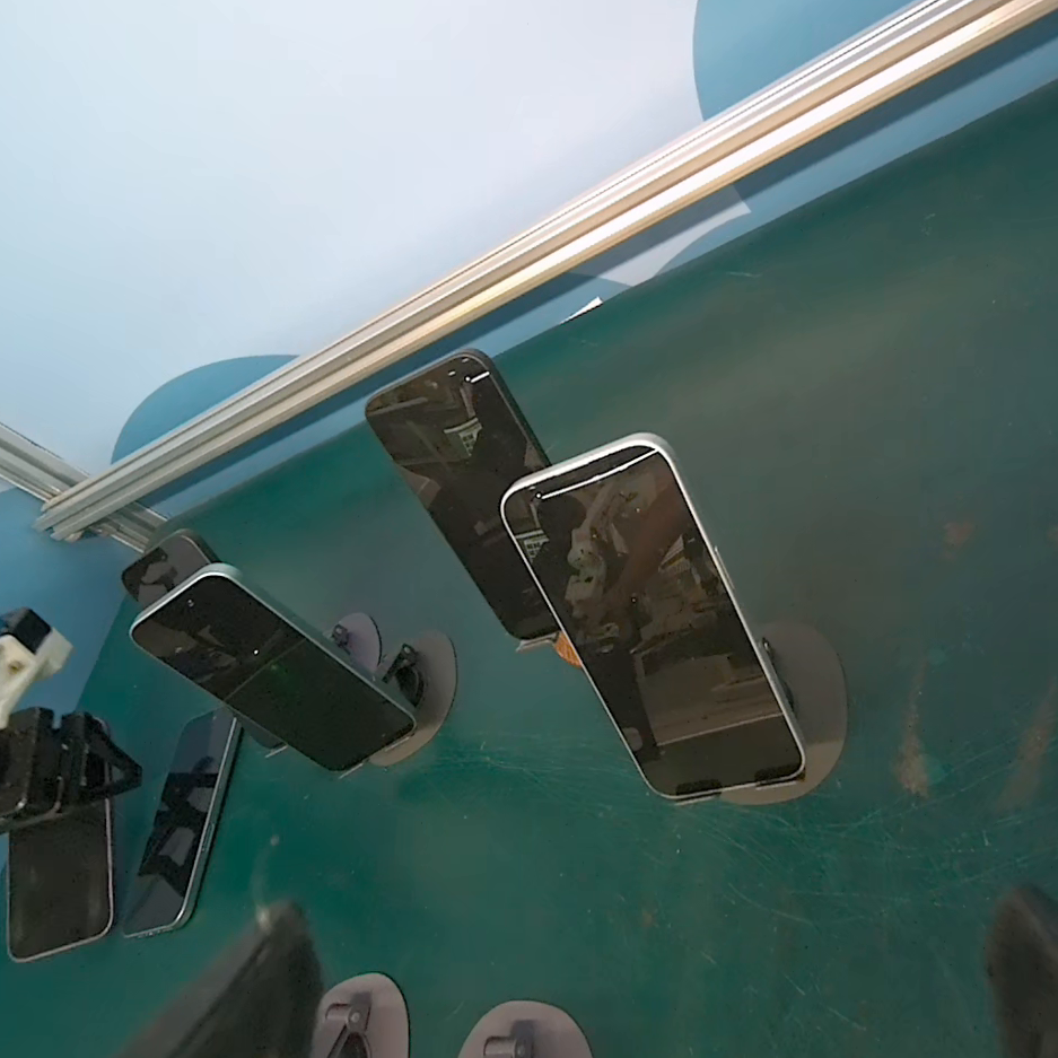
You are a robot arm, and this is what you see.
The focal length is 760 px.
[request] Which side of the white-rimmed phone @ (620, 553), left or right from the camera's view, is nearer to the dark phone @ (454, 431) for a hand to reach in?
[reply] left
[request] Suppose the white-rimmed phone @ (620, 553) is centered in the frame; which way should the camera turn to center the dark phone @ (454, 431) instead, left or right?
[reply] left
